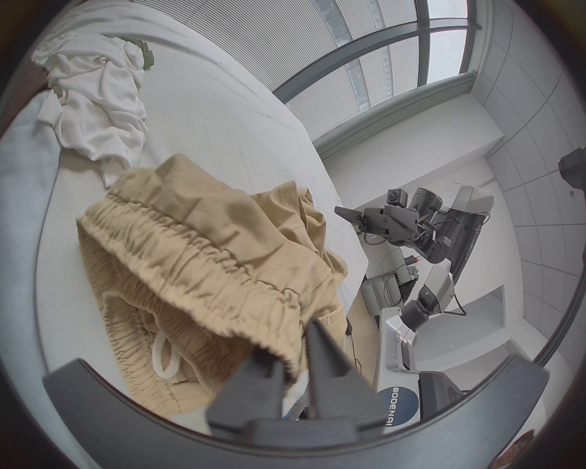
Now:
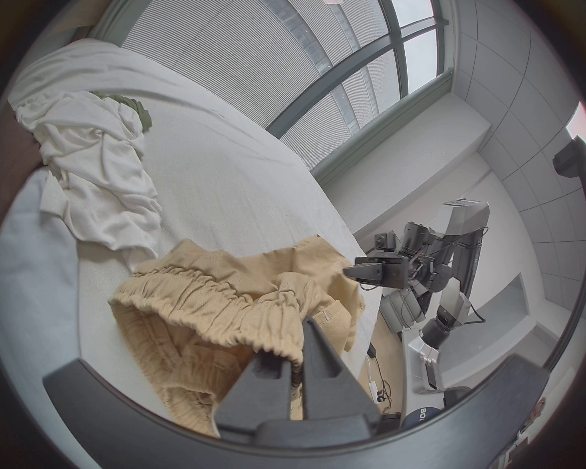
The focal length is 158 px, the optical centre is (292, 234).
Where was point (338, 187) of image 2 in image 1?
[339, 163]
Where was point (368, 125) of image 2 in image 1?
[379, 105]
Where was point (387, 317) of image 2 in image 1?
[367, 298]
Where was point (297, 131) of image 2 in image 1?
[304, 99]
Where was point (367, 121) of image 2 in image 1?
[379, 102]
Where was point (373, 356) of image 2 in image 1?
[349, 334]
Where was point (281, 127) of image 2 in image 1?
[288, 92]
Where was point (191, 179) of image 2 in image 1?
[183, 114]
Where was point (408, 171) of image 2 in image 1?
[411, 160]
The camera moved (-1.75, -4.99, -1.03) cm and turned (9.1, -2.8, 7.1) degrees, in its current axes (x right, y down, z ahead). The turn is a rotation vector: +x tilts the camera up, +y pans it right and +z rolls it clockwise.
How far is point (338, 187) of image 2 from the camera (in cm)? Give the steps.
Match in image 1: (339, 163)
Lens distortion: small
Without the rotation = (339, 163) rotated by (-9.1, 2.8, -7.1) degrees = (337, 185)
Disparity in y = 185 − 187 = -2 px, too small to triangulate
Estimated depth ≈ 206.6 cm
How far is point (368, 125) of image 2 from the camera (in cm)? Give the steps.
Match in image 1: (379, 105)
Lens distortion: too large to triangulate
Estimated depth ≈ 149.1 cm
